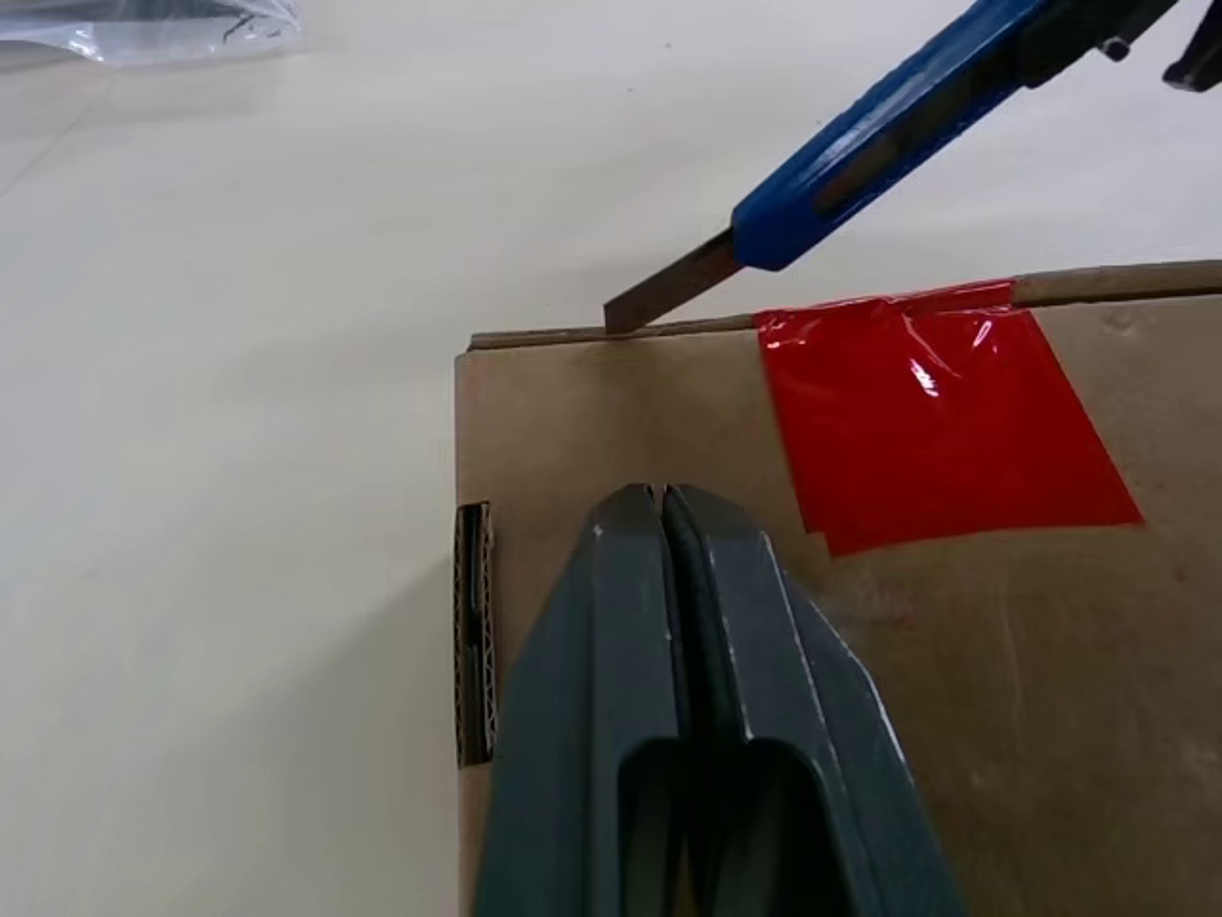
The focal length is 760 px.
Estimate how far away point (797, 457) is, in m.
0.113
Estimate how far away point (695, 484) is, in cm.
11.1
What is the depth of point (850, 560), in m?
0.104
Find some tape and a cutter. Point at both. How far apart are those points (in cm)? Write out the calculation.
Tape: at (938, 411), depth ≈ 11.6 cm
Cutter: at (917, 104), depth ≈ 10.0 cm
Offset in the image plane ≈ 4.2 cm
Depth offset = 11.6 - 10.0 = 1.6 cm
Straight-line distance = √(offset in the image plane² + depth offset²) = √(4.2² + 1.6²) = 4.5 cm
